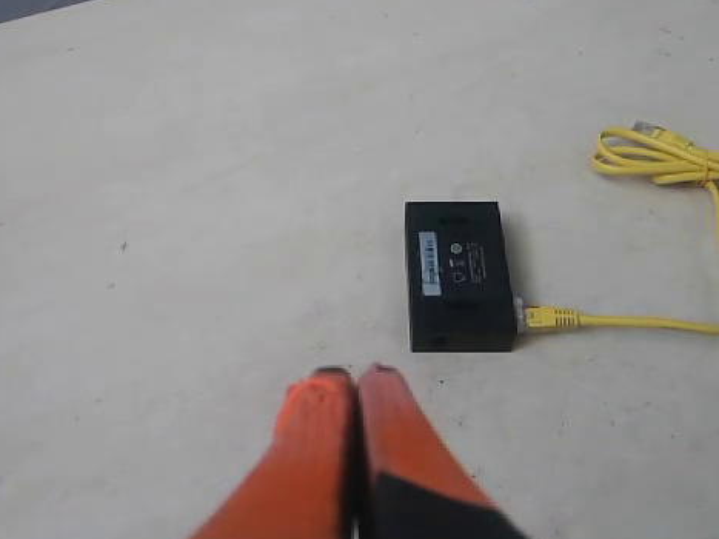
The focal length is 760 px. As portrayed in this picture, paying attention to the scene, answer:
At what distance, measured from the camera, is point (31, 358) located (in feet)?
1.331

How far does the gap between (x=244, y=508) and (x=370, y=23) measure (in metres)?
0.521

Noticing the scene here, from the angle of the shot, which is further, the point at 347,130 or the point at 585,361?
the point at 347,130

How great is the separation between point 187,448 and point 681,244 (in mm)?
298

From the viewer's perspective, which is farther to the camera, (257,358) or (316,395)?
(257,358)

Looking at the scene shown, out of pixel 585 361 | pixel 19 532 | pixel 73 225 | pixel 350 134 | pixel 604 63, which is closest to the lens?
pixel 19 532

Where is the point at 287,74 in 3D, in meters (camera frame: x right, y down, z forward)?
(-0.051, -0.137, 0.526)

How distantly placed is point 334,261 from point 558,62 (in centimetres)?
23.0

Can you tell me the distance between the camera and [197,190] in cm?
46.9

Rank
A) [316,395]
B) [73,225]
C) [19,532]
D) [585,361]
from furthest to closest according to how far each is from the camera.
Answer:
[73,225], [585,361], [19,532], [316,395]

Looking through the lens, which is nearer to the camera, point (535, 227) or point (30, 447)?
point (30, 447)

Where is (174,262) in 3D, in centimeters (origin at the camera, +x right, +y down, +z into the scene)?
(-10.7, -0.4, 43.9)

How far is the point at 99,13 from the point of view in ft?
1.844

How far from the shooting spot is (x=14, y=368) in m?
0.402

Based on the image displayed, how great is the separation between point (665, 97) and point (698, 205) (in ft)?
0.305

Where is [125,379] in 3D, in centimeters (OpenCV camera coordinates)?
(-12.2, 5.7, 39.9)

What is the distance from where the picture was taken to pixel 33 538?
0.357m

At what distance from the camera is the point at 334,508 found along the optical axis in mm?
80

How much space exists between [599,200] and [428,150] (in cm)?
11.0

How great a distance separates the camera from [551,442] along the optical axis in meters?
0.382

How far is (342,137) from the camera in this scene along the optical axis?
0.493 metres

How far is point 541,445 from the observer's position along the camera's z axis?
1.251 feet

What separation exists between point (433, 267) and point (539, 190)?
0.106 meters
